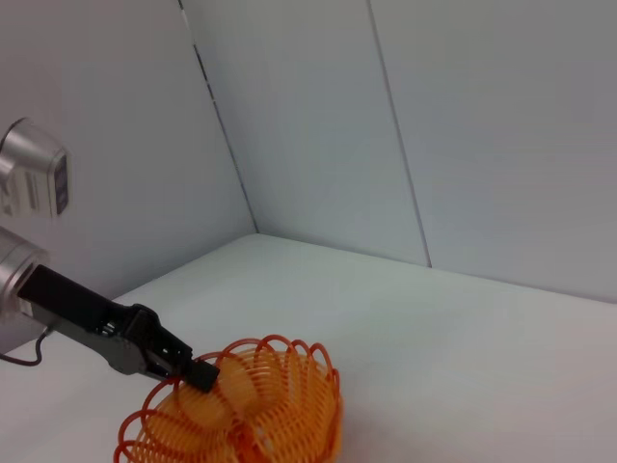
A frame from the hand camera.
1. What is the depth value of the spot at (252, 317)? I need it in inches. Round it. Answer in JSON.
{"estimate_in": 24}
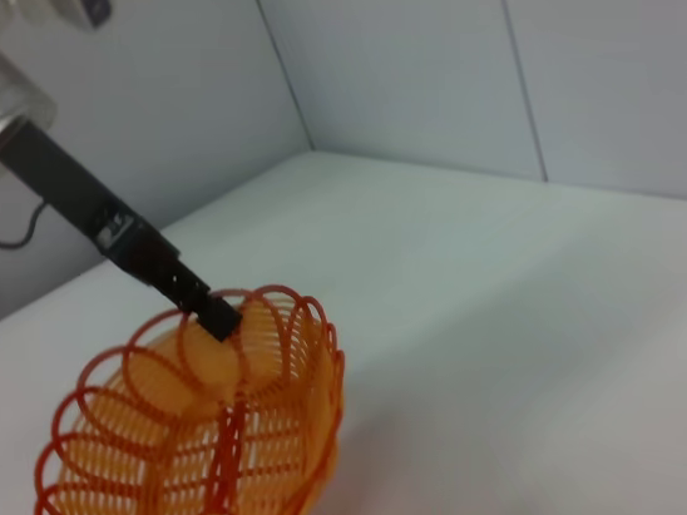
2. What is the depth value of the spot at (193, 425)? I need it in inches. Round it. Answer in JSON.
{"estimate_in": 16}
